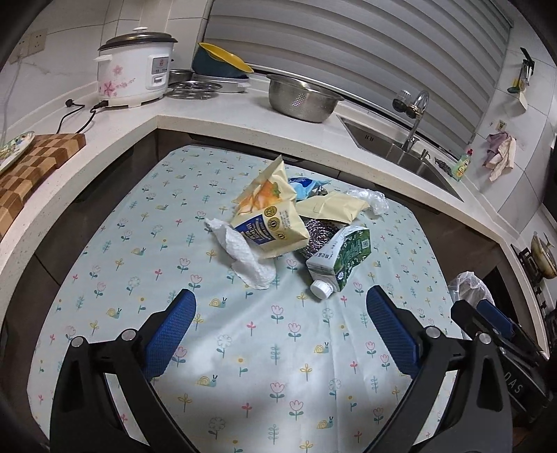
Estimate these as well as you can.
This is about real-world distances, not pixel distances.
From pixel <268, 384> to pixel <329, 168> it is 0.49 metres.
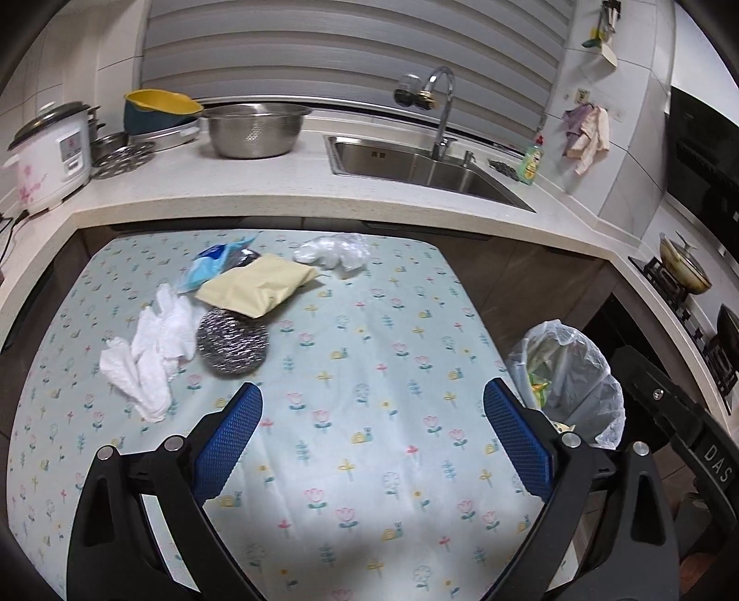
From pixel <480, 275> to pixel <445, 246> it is 0.16 metres.
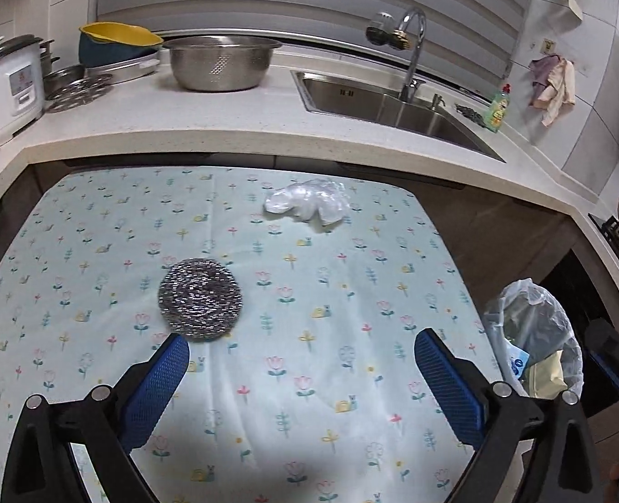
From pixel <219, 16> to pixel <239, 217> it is 0.81 metres.
